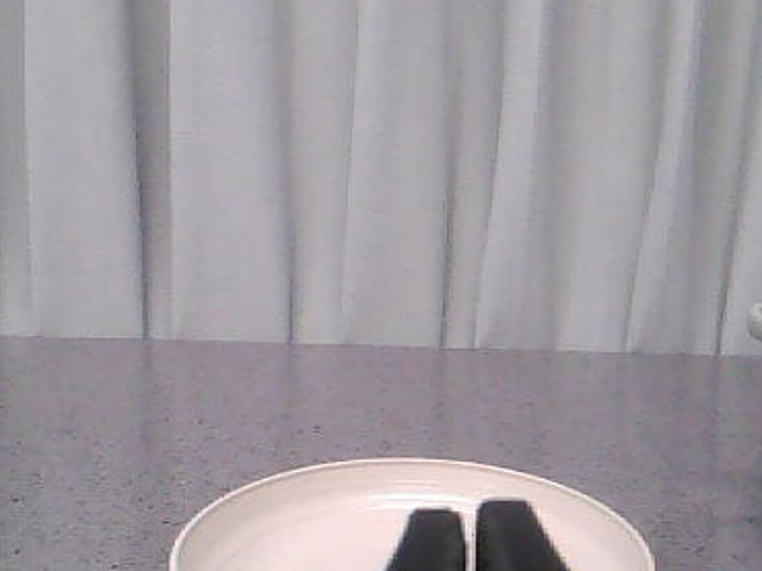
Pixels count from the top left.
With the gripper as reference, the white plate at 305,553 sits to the left.
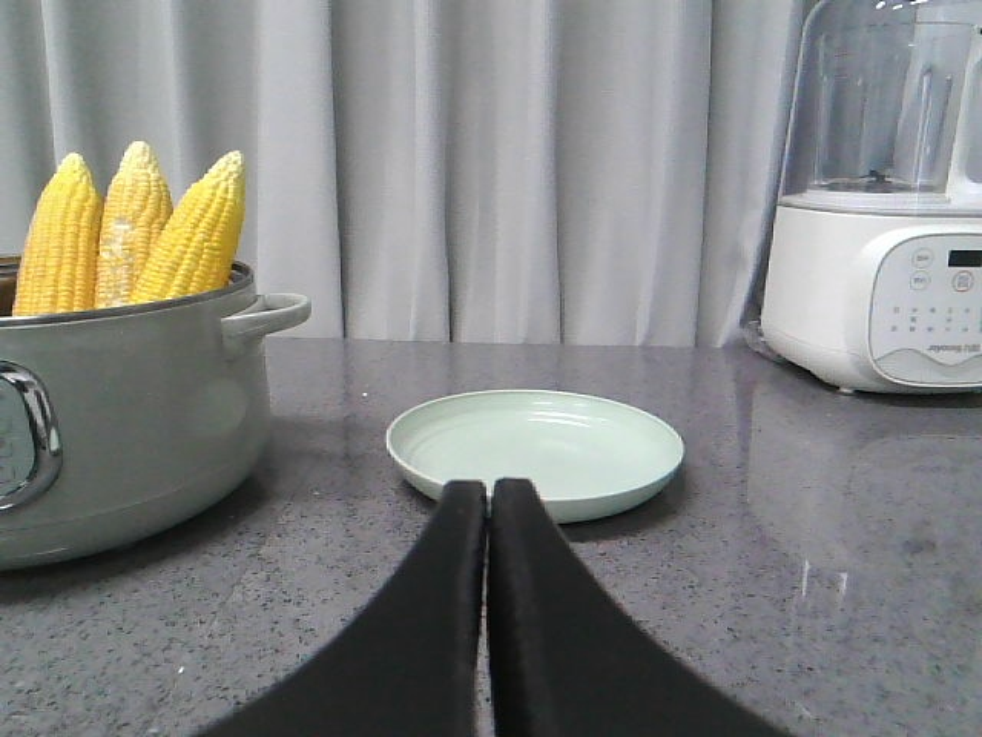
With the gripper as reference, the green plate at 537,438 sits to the right.
